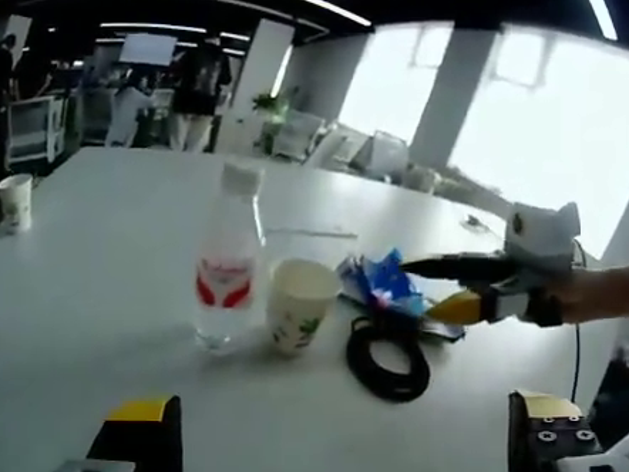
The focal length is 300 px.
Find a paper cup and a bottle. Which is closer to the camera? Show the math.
Paper cup: at (305, 286), depth: about 32.2 cm
Bottle: at (229, 260), depth: about 21.9 cm
Compare the depths: 21.9 < 32.2
Closer to the camera: bottle
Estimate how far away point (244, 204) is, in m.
0.212
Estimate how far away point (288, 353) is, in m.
0.302
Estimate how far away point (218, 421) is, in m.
0.212
